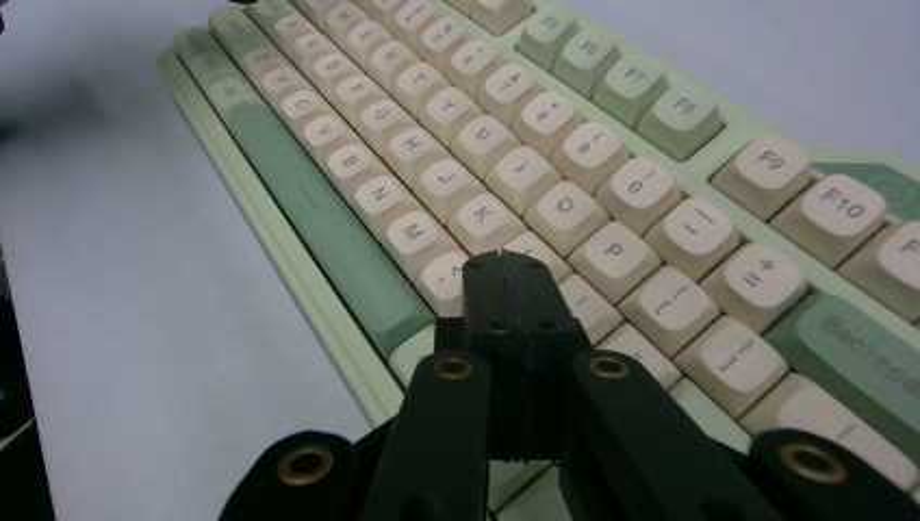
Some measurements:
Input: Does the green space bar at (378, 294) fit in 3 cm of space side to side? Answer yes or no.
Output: yes
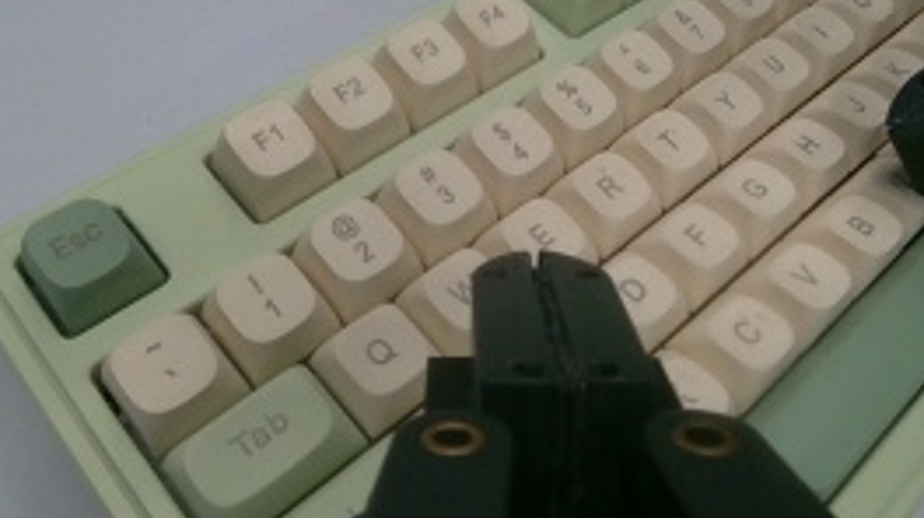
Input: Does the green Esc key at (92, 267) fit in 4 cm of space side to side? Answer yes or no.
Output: yes
